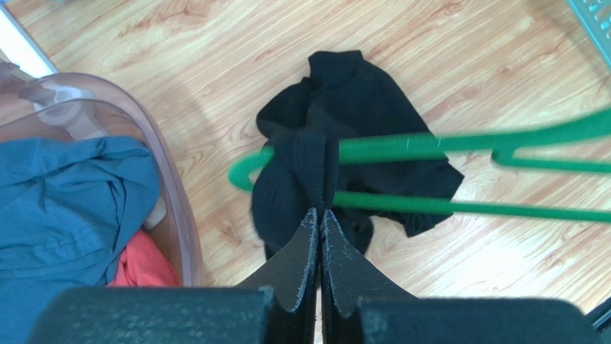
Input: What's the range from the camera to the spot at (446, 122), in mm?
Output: 433 mm
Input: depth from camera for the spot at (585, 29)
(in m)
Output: 0.432 m
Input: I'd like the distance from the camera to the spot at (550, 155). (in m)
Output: 0.416 m
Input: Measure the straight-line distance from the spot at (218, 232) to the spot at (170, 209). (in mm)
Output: 59 mm
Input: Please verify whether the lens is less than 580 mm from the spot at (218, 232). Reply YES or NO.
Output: YES
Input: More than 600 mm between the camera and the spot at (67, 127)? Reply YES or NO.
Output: NO
